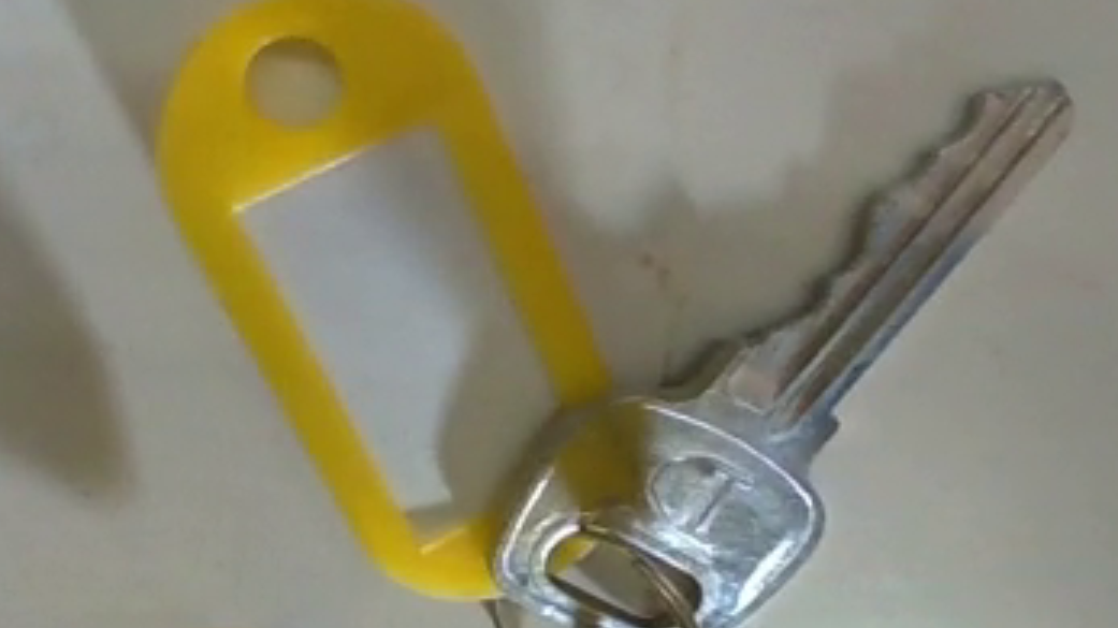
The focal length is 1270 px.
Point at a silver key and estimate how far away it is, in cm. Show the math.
Pixel: (687, 475)
Endpoints: (552, 619), (1067, 105)
Apparent size = √((1067 − 552)² + (619 − 105)²) = 728 px
Physical size ≈ 5.4 cm
Depth = focal length × physical size ÷ apparent size = 1270 × 5.4 ÷ 728 = 9.4 cm
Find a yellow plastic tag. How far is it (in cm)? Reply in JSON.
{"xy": [407, 78], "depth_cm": 8.4}
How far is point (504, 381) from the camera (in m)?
0.093
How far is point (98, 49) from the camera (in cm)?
8.2
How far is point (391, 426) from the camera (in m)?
0.094
